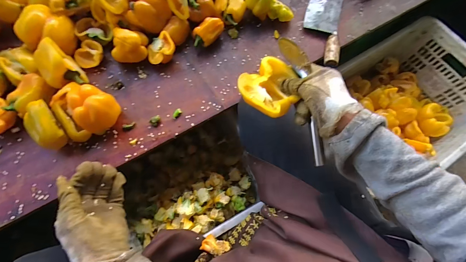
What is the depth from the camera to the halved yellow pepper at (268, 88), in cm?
37.0
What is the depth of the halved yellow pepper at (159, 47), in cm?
54.4
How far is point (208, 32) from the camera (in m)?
0.545
